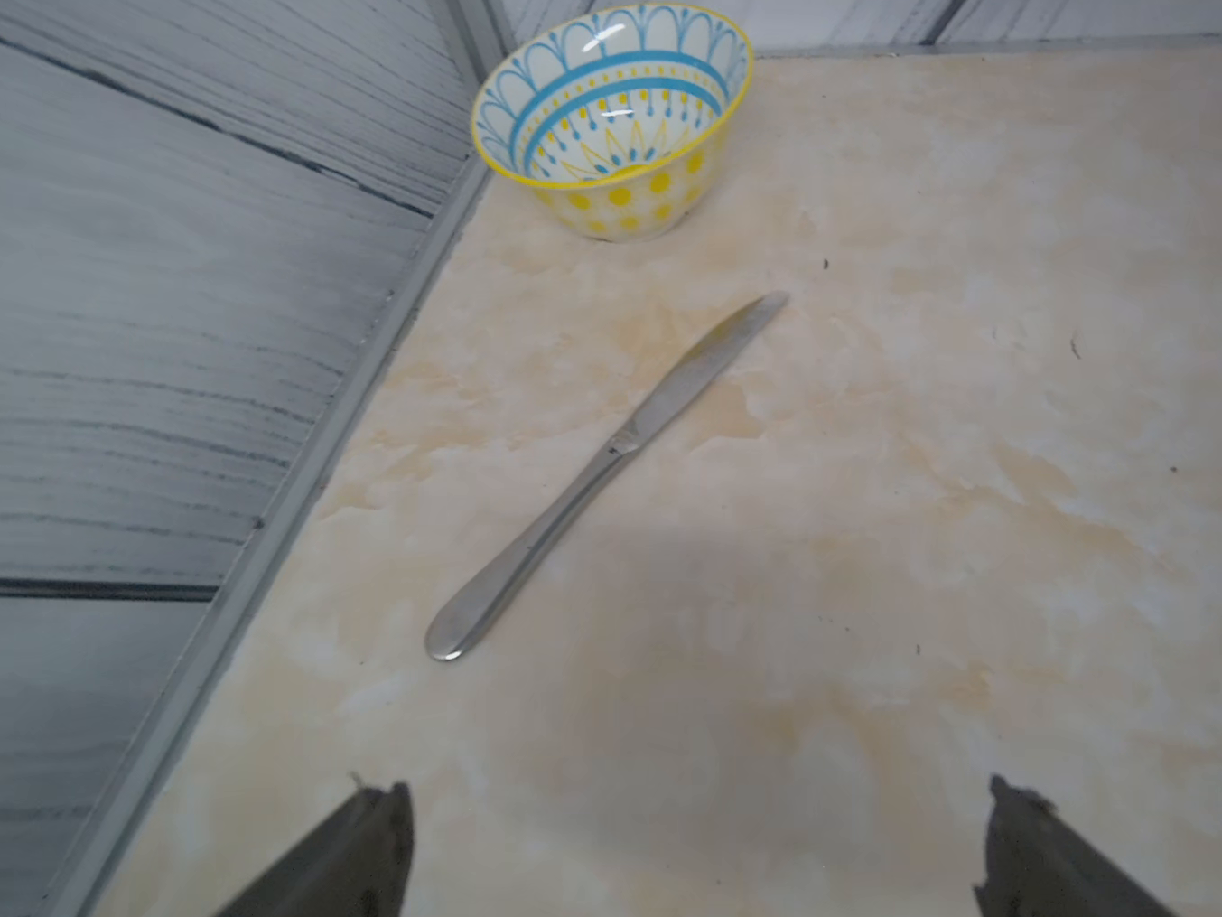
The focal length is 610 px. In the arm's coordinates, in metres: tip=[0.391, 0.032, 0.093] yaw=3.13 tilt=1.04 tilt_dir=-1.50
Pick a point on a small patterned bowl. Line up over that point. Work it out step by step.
Small patterned bowl: at (604, 112)
Going straight down, the gripper lands at: (715, 836)
Error right in the picture ≈ -0.044 m
Error up in the picture ≈ 0.304 m
Picture right, in the arm's axes = (cos(yaw), sin(yaw)) = (cos(3.13), sin(3.13)) = (-1.000, 0.012)
Picture up, in the arm's axes = (-sin(yaw), cos(yaw)) = (-0.012, -1.000)
Move = error right × picture right + error up × picture up = -0.044 × (-1.000, 0.012) + 0.304 × (-0.012, -1.000) = (0.040, -0.305) m
New position = tip + move = (0.391, 0.032) + (0.040, -0.305) = (0.431, -0.273) m
Distance to move = √(0.040² + (-0.305)²) = 0.308 m
Lined up already (within 0.02 m)? 0.308 ≥ 0.02, so no
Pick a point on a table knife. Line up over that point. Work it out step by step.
Table knife: at (465, 617)
Going straight down, the gripper lands at: (715, 836)
Error right in the picture ≈ -0.083 m
Error up in the picture ≈ 0.061 m
Picture right, in the arm's axes = (cos(yaw), sin(yaw)) = (cos(3.13), sin(3.13)) = (-1.000, 0.012)
Picture up, in the arm's axes = (-sin(yaw), cos(yaw)) = (-0.012, -1.000)
Move = error right × picture right + error up × picture up = -0.083 × (-1.000, 0.012) + 0.061 × (-0.012, -1.000) = (0.082, -0.062) m
New position = tip + move = (0.391, 0.032) + (0.082, -0.062) = (0.473, -0.030) m
Distance to move = √(0.082² + (-0.062)²) = 0.103 m
Lined up already (within 0.02 m)? 0.103 ≥ 0.02, so no
